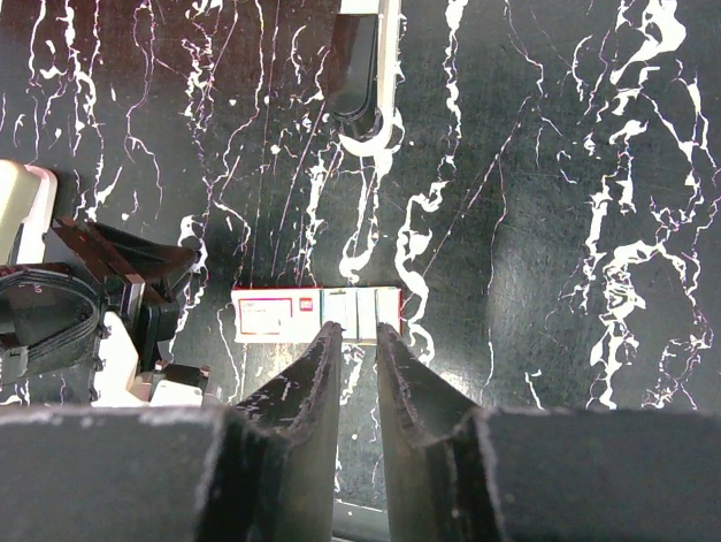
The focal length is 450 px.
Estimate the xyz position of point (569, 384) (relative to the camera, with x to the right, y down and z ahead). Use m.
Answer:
(0.140, 0.076, 0.297)

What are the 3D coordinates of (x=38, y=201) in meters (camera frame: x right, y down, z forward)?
(-0.254, -0.054, 0.355)

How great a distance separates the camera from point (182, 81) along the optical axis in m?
0.342

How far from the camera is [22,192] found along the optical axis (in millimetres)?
340

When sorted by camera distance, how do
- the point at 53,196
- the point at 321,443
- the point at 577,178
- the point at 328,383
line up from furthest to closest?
the point at 53,196 > the point at 577,178 > the point at 328,383 > the point at 321,443

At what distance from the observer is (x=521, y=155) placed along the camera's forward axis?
29.5 cm

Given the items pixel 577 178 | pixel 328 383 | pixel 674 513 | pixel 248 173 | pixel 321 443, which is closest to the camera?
pixel 674 513

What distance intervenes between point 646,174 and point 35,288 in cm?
34.9

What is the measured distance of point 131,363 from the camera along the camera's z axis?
21.7 centimetres

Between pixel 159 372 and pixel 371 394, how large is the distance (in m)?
0.165

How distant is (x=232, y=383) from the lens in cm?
34.9

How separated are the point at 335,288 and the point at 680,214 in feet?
0.751

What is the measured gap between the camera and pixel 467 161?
0.991 feet

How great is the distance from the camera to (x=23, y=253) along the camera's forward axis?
1.194 feet

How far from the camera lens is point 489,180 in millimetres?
300

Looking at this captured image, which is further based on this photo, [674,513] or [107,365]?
[107,365]

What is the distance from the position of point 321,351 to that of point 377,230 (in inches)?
8.29

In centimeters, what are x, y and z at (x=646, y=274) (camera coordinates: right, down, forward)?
(18.3, 0.2, 28.3)

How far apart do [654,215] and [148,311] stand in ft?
0.992

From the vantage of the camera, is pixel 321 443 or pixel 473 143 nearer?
pixel 321 443

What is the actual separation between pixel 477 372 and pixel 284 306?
143 mm

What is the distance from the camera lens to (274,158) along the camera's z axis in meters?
0.330

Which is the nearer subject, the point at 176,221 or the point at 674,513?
the point at 674,513
